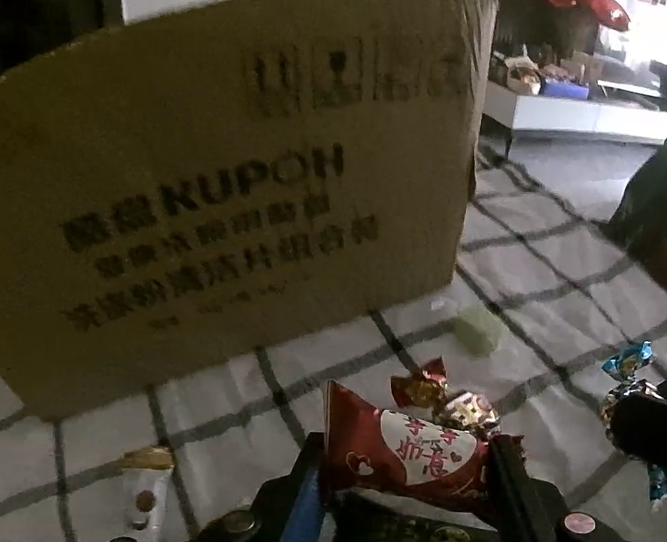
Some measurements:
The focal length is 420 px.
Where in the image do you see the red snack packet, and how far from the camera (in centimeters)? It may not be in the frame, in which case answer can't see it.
(414,454), 10.2 cm
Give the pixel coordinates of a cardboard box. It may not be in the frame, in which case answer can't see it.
(196,197)
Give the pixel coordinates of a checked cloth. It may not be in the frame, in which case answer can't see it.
(549,298)
